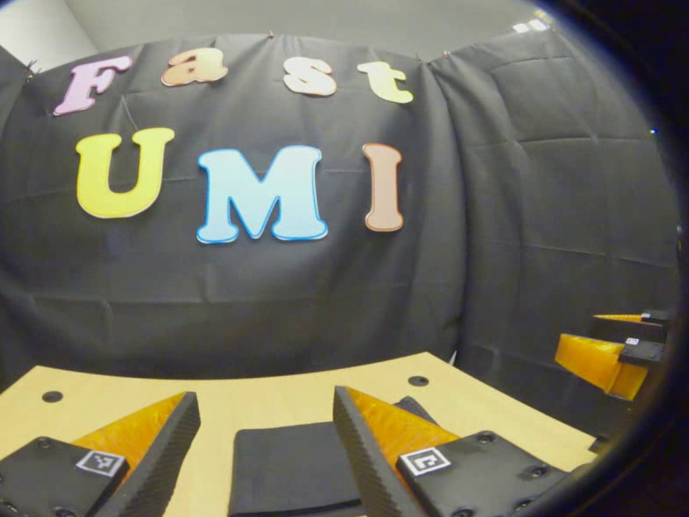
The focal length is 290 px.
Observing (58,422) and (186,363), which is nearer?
(58,422)

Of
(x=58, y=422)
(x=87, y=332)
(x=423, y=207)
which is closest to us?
(x=58, y=422)

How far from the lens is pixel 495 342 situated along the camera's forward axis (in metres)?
0.94

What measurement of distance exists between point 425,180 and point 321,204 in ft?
1.45

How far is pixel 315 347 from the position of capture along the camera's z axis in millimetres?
859

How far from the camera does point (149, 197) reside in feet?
2.23

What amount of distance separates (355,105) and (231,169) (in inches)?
22.05

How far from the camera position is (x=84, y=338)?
1.972 feet

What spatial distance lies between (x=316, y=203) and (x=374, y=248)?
255 millimetres

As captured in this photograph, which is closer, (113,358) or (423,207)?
(113,358)

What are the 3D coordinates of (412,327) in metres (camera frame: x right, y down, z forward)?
(0.262, 0.280, 1.004)

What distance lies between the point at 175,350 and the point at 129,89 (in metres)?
1.09

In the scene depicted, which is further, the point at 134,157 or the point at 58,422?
the point at 134,157

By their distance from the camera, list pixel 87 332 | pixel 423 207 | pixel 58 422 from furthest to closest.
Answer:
pixel 423 207 → pixel 87 332 → pixel 58 422

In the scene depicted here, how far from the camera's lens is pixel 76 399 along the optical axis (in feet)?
1.16

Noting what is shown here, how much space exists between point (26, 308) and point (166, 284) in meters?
0.68

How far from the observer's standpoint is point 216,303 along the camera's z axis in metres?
0.74

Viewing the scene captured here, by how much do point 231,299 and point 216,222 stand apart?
0.26 m

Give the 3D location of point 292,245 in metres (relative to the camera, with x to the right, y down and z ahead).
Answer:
(-0.150, -0.044, 0.811)

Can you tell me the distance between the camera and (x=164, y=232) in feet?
2.29

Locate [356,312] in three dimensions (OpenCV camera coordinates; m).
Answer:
(0.045, 0.196, 0.906)

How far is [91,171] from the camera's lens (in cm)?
60.4

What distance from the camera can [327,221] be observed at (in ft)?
2.83
